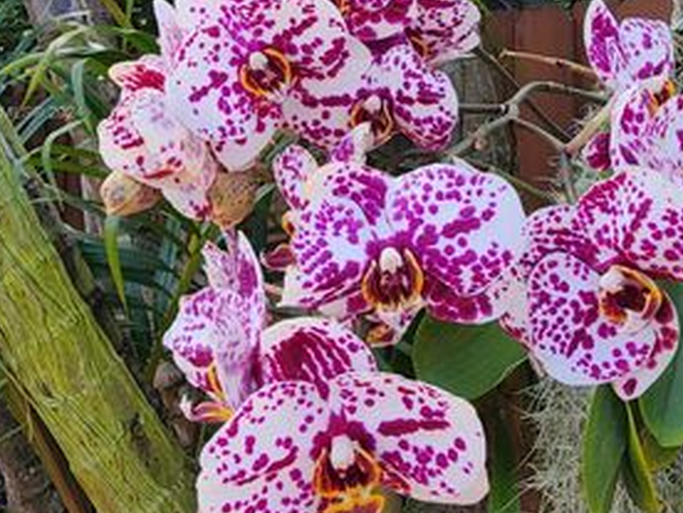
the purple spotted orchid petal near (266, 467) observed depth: 434 millimeters
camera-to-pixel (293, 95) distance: 481 millimeters
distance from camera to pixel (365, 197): 439 millimeters
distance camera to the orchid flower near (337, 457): 437 millimeters
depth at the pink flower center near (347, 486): 443 millimeters
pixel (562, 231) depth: 467 millimeters
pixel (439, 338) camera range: 537 millimeters
